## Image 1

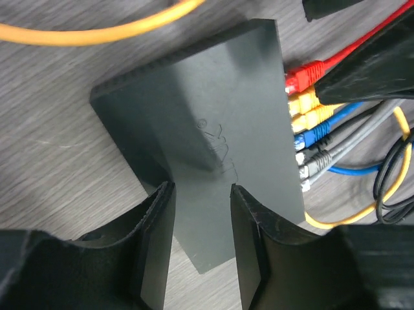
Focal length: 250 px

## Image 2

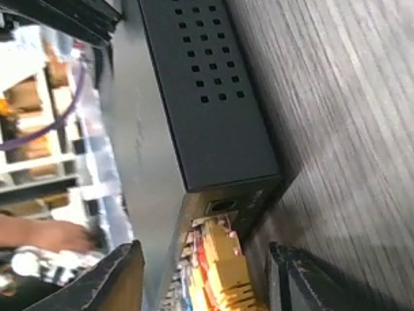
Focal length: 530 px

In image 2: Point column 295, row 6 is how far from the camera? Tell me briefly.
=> 12.0 cm, roughly.
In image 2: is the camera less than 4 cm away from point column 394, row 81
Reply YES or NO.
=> NO
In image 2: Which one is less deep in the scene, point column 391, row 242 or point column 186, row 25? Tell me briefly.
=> Point column 391, row 242.
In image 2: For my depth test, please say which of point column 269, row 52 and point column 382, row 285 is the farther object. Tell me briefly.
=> Point column 269, row 52 is further.
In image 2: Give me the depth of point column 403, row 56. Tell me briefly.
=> Depth: 8.7 cm.
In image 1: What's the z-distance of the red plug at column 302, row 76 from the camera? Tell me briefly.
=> 15.7 cm, roughly.
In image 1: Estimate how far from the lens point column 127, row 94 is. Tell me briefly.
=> Depth: 12.0 cm.
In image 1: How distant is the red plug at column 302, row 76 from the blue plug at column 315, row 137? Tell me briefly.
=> It comes to 4.7 cm.
